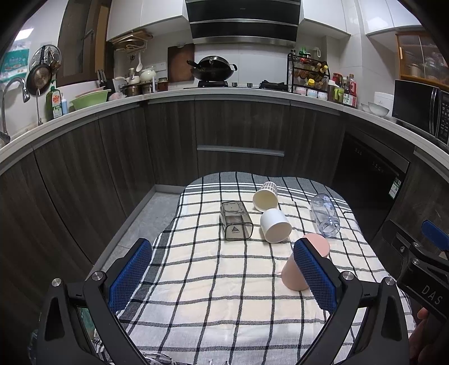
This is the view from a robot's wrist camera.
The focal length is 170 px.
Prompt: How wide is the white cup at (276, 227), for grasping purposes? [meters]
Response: 0.063m

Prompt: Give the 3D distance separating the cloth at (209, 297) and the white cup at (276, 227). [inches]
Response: 8.2in

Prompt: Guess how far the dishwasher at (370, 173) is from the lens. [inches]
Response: 24.8in

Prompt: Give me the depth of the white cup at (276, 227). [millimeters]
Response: 368mm

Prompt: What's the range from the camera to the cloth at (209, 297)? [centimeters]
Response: 27.7cm

